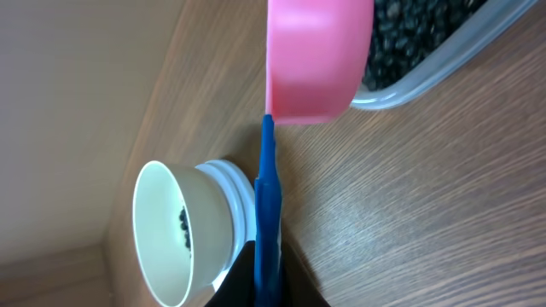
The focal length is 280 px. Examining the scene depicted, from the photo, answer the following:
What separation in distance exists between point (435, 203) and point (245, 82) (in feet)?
0.821

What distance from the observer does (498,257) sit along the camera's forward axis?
17.7 cm

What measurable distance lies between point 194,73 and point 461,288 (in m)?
0.421

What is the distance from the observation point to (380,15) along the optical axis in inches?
7.14

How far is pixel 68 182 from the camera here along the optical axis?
65.7 cm

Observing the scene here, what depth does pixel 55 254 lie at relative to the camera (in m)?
0.868

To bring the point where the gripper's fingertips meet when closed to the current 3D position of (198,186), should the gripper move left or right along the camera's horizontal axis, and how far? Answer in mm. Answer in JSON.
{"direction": "left", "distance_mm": 76}

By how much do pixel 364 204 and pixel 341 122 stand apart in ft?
0.251

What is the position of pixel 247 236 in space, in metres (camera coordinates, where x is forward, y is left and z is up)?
(0.320, 0.026, -0.097)

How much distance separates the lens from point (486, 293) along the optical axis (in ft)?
0.596

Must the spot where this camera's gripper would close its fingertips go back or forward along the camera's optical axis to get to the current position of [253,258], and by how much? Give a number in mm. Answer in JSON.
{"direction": "back", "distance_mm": 19}

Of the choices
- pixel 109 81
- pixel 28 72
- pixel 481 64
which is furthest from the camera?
pixel 109 81

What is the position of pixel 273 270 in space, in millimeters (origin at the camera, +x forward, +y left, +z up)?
(67, -1, -29)

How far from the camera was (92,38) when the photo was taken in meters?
0.439

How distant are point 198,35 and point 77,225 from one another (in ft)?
2.354

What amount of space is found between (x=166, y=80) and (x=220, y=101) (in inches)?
7.29

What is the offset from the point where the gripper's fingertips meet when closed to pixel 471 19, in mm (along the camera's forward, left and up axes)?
(28, -90, 95)

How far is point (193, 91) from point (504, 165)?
40.2 cm

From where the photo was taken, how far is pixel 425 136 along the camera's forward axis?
0.673 feet

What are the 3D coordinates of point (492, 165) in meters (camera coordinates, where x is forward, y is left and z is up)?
(0.177, -0.144, -0.008)

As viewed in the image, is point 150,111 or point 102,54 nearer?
point 102,54

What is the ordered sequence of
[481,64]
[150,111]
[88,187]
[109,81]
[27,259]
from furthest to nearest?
[27,259], [88,187], [150,111], [109,81], [481,64]

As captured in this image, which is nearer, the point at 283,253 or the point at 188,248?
the point at 283,253

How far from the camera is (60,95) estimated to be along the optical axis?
485 mm

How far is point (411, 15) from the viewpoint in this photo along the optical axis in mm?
169

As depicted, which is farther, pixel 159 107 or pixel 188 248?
pixel 159 107

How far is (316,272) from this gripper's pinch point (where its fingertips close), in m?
0.214
